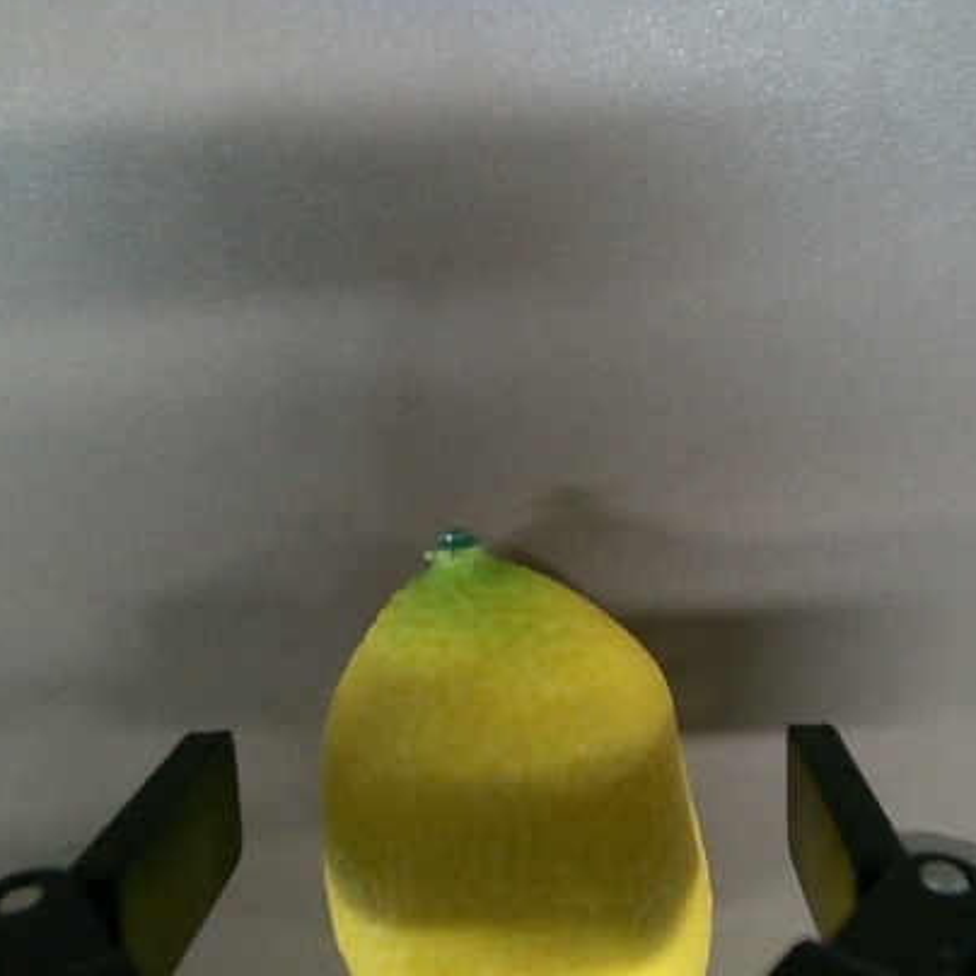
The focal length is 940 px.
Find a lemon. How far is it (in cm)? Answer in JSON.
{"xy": [513, 829], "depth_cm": 12.7}
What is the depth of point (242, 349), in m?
0.163
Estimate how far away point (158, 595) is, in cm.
17.7
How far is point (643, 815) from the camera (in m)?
0.134
